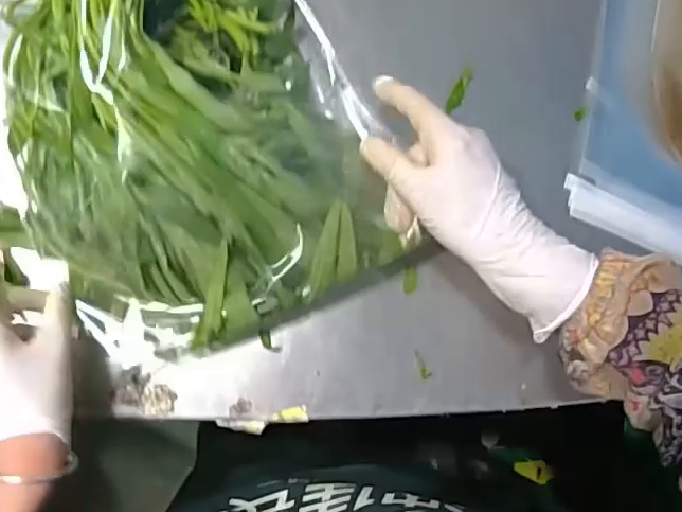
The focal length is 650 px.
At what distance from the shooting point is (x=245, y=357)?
436 millimetres

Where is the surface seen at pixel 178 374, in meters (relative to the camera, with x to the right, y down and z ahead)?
(-0.108, 0.081, 0.428)

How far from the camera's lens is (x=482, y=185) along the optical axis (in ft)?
1.180

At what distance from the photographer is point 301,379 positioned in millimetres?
441

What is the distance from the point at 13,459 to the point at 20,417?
0.028 meters

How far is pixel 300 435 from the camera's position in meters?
0.760

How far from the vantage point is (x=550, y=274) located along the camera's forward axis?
35.5cm

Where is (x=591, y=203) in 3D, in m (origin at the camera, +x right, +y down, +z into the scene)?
(0.200, -0.038, 0.482)

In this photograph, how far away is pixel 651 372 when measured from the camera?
0.333 metres

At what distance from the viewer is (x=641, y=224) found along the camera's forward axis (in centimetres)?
49.1

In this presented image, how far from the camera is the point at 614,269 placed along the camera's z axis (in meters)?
0.344

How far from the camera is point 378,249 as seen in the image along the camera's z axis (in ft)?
1.353

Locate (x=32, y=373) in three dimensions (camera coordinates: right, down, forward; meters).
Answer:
(-0.179, 0.072, 0.349)
